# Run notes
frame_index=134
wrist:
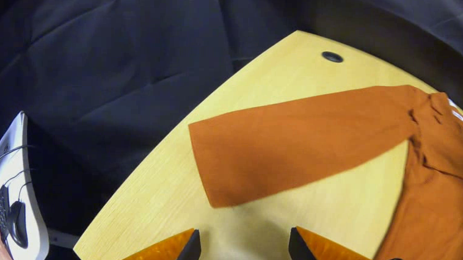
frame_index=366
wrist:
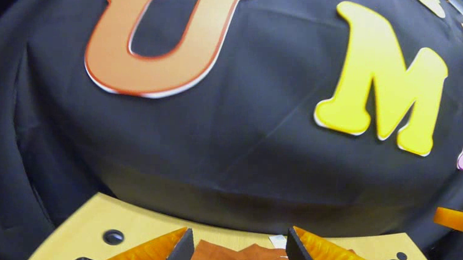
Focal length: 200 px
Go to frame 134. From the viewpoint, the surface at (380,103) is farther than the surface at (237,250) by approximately 12.6 centimetres.
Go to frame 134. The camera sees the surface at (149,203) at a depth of 19.2 centimetres.
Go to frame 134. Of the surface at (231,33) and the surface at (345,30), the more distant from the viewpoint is the surface at (231,33).
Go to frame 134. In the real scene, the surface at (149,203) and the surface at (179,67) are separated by 51.4 centimetres, point to point.
